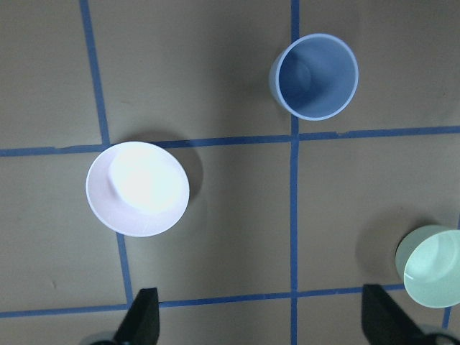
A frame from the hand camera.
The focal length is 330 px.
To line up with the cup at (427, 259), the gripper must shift right.
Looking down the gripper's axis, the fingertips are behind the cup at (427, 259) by 0.324 m.
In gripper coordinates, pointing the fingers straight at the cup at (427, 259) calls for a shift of 0.274 m right and 0.106 m down.
